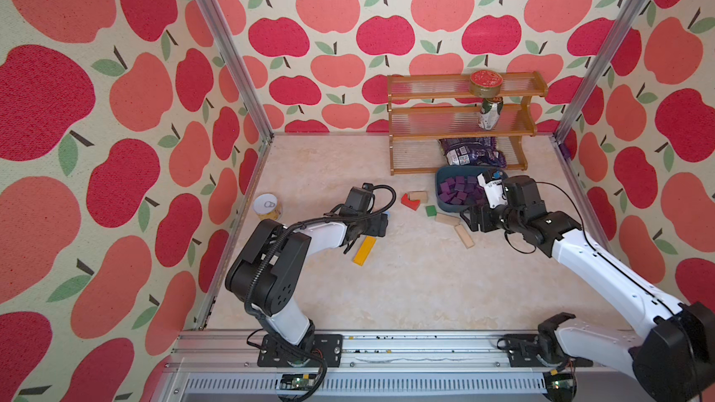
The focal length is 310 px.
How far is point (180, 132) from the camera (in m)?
0.775
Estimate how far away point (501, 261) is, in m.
0.911
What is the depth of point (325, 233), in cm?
60.1
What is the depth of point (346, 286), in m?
0.868
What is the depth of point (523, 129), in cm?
109.2
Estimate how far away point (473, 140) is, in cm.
112.9
